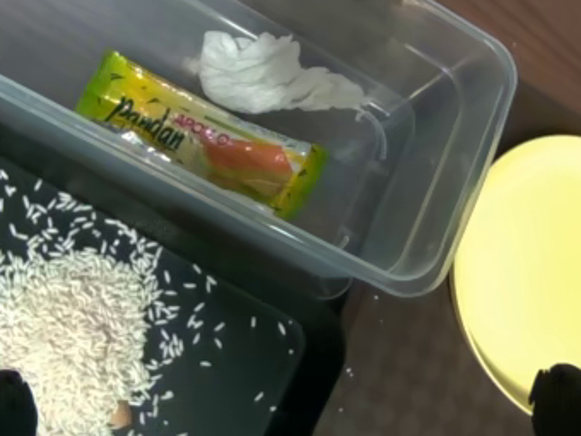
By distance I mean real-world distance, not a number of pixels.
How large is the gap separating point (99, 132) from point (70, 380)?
0.465 feet

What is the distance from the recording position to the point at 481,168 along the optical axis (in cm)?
24.8

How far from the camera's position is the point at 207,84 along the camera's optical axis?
0.302 metres

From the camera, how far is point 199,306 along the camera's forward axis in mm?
306

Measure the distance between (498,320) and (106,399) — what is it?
0.770 ft

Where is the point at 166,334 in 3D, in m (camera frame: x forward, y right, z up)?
(0.299, -0.067, -0.062)

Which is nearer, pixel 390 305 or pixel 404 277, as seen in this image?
pixel 404 277

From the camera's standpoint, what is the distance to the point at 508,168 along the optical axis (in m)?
0.360

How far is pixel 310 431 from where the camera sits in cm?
29.6

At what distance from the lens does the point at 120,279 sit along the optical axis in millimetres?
298

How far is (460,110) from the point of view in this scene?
0.940 feet

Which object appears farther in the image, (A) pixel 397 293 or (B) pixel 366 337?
(B) pixel 366 337

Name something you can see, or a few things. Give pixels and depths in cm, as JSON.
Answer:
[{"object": "crumpled tissue", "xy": [267, 72], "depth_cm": 29.8}, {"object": "glossy yellow-green snack wrapper", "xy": [202, 135], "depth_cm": 30.7}, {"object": "matte black tray", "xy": [293, 388], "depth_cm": 31.1}, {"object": "loose rice grains", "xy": [53, 327], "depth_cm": 28.5}]

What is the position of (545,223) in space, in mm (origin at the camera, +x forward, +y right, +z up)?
(370, 169, -3)

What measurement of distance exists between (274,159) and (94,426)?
0.168m

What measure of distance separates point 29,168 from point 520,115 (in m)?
0.312

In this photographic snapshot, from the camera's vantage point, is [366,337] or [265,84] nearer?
[265,84]

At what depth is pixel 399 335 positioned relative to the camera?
334mm
